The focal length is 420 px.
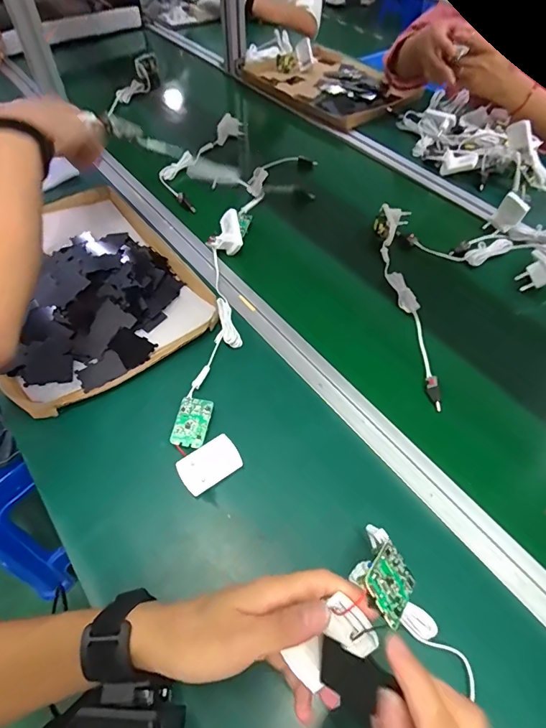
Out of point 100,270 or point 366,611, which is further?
point 100,270

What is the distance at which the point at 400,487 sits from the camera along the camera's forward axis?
1.617ft

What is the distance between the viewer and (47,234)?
64.9 cm

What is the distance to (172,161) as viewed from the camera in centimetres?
76.7

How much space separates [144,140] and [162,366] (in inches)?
15.96

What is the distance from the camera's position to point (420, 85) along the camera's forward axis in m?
0.968

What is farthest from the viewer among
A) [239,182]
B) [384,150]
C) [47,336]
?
[384,150]

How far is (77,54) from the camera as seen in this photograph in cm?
120.9

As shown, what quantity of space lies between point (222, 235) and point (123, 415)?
0.992ft

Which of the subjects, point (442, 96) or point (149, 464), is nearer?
point (149, 464)

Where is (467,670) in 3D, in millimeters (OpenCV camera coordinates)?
(153, 241, 328)

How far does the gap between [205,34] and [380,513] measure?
1.567 metres

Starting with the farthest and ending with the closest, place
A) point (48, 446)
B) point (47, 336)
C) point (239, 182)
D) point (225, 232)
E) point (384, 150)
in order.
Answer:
point (384, 150)
point (239, 182)
point (225, 232)
point (47, 336)
point (48, 446)

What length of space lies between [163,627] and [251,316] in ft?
1.253

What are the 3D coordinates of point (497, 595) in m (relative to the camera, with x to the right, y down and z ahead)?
(0.226, 0.234, 0.420)

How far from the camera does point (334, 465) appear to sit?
0.503 meters

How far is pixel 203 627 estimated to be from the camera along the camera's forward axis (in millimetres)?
250

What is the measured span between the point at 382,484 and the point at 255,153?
1.143 metres

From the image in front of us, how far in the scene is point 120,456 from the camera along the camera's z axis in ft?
1.464

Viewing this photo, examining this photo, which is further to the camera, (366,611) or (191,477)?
(191,477)

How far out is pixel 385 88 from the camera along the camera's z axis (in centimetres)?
102.6

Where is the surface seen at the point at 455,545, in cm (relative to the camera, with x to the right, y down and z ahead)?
(20.0, 19.9, 45.7)

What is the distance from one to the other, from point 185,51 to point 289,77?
605 mm
